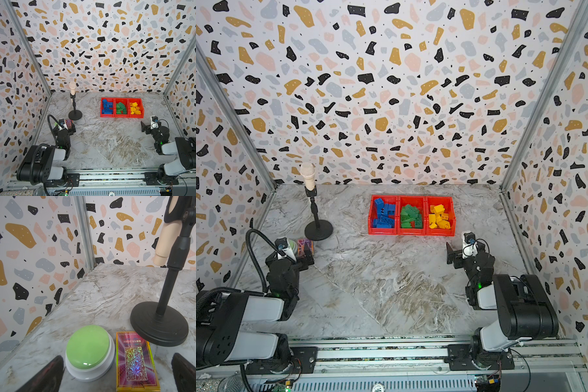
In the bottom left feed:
(1) The domed green button at (x=87, y=346): less than 0.1 metres from camera?
A: No B: Yes
Solution: A
(2) Could you estimate how far the shiny holographic box at (x=135, y=359) is from the camera?
A: 0.161 metres B: 0.088 metres
Solution: A
(3) Report the depth difference of the spot at pixel (x=0, y=278) with respect to the spot at pixel (x=27, y=362).
A: 0.257 metres B: 0.120 metres C: 0.056 metres D: 0.550 metres
Solution: C
